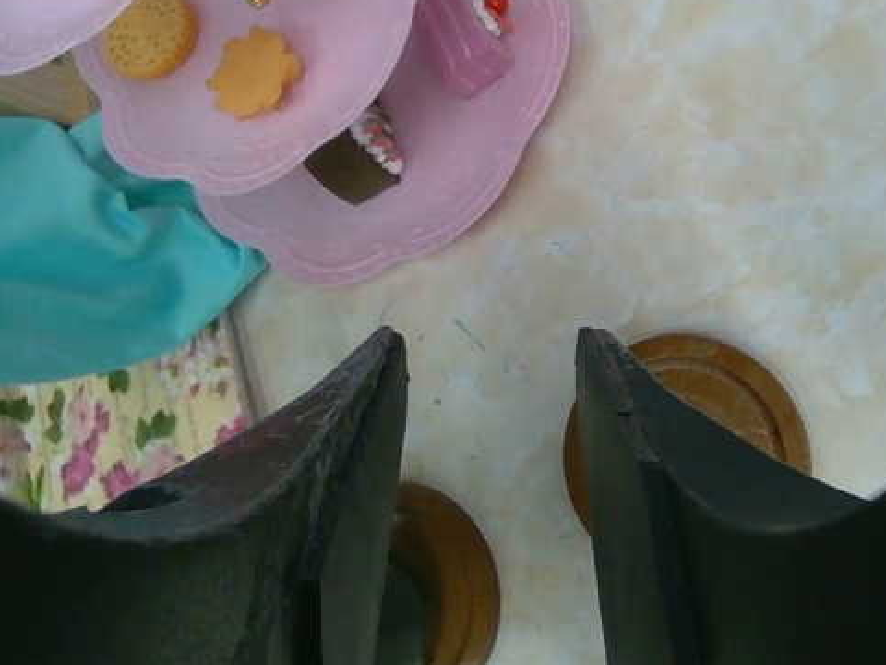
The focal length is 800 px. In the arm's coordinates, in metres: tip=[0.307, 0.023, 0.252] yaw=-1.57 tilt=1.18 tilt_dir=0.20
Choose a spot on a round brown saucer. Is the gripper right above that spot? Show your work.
Round brown saucer: at (724, 383)
Going straight down, the gripper lands at: (737, 403)
Gap right in the image ≈ -0.003 m
Gap up in the image ≈ 0.009 m
Image right, in the arm's axes = (cos(yaw), sin(yaw)) = (cos(-1.57), sin(-1.57)) = (0.001, -1.000)
Image up, in the arm's axes = (-sin(yaw), cos(yaw)) = (1.000, 0.001)
Move = gap right × image right + gap up × image up = -0.003 × (0.001, -1.000) + 0.009 × (1.000, 0.001) = (0.009, 0.003) m
New position = tip + move = (0.307, 0.023) + (0.009, 0.003) = (0.316, 0.026) m
Length of the move = √(0.009² + 0.003²) = 0.009 m
Lined up (within 0.02 m)? 0.009 < 0.02, so yes
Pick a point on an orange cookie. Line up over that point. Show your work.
Orange cookie: at (263, 67)
Going straight down, the gripper lands at: (737, 403)
Gap right in the image ≈ -0.174 m
Gap up in the image ≈ 0.145 m
Image right, in the arm's axes = (cos(yaw), sin(yaw)) = (cos(-1.57), sin(-1.57)) = (0.001, -1.000)
Image up, in the arm's axes = (-sin(yaw), cos(yaw)) = (1.000, 0.001)
Move = gap right × image right + gap up × image up = -0.174 × (0.001, -1.000) + 0.145 × (1.000, 0.001) = (0.145, 0.174) m
New position = tip + move = (0.307, 0.023) + (0.145, 0.174) = (0.452, 0.197) m
Length of the move = √(0.145² + 0.174²) = 0.226 m
Lined up to begin with (within 0.02 m)? 0.226 ≥ 0.02, so no
